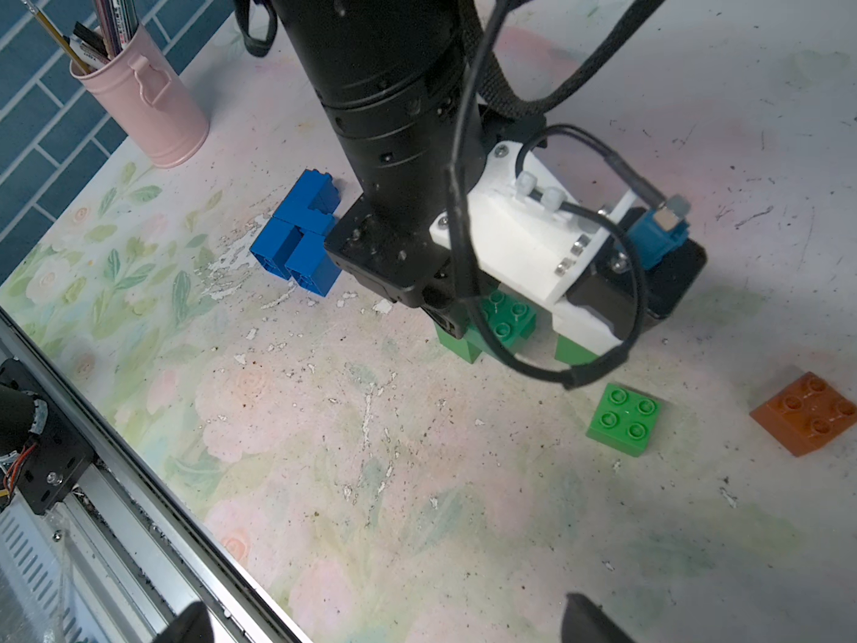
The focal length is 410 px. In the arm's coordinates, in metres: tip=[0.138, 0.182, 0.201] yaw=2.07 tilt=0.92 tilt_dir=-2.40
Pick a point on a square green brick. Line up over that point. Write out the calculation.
Square green brick: pixel (621, 425)
Where the gripper would land: (470, 589)
Offset right in the image ≈ 0.101 m
Offset up in the image ≈ 0.087 m
Image right, in the arm's axes = (cos(yaw), sin(yaw)) = (cos(2.07), sin(2.07)) = (-0.479, 0.878)
Image up, in the arm's axes = (-sin(yaw), cos(yaw)) = (-0.878, -0.479)
Move = offset right * image right + offset up * image up = 0.101 * (-0.479, 0.878) + 0.087 * (-0.878, -0.479) = (-0.125, 0.047) m
Target = tip + move = (0.138, 0.182) + (-0.125, 0.047) = (0.013, 0.229) m
Length of the move = sqrt((-0.125)^2 + 0.047^2) = 0.134 m
Lined up to begin with (within 0.02 m)? 0.134 >= 0.02, so no
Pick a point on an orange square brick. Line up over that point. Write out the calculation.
Orange square brick: pixel (807, 413)
Where the gripper would land: (470, 589)
Offset right in the image ≈ 0.193 m
Offset up in the image ≈ 0.085 m
Image right, in the arm's axes = (cos(yaw), sin(yaw)) = (cos(2.07), sin(2.07)) = (-0.479, 0.878)
Image up, in the arm's axes = (-sin(yaw), cos(yaw)) = (-0.878, -0.479)
Move = offset right * image right + offset up * image up = 0.193 * (-0.479, 0.878) + 0.085 * (-0.878, -0.479) = (-0.167, 0.129) m
Target = tip + move = (0.138, 0.182) + (-0.167, 0.129) = (-0.029, 0.311) m
Length of the move = sqrt((-0.167)^2 + 0.129^2) = 0.211 m
Lined up to begin with (within 0.02 m)? 0.211 >= 0.02, so no
